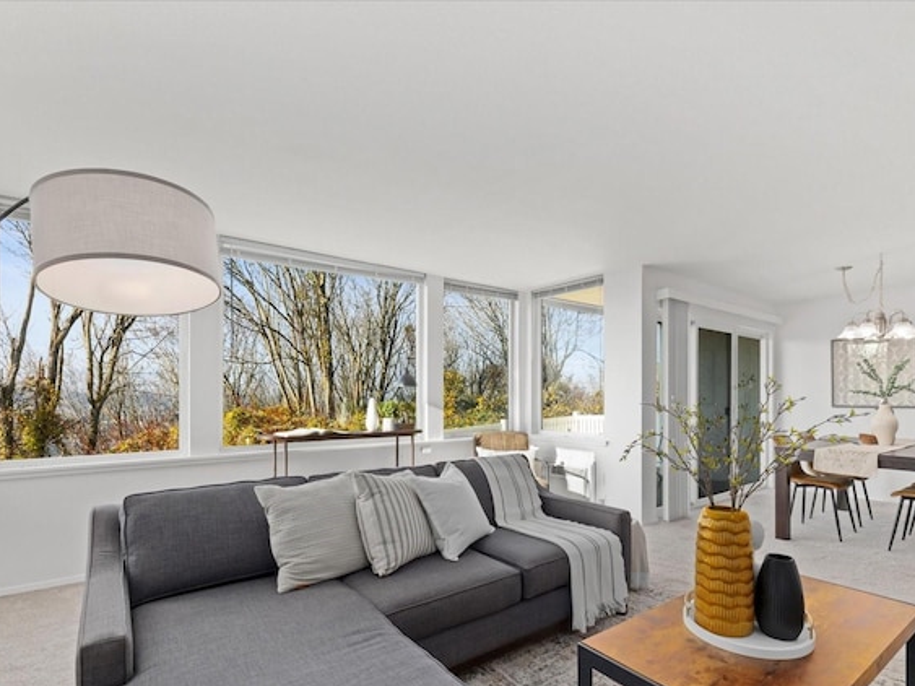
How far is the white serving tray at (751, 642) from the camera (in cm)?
150.5
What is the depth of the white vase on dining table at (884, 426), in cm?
414.8
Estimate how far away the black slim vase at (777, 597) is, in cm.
151.5
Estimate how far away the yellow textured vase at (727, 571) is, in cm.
155.6
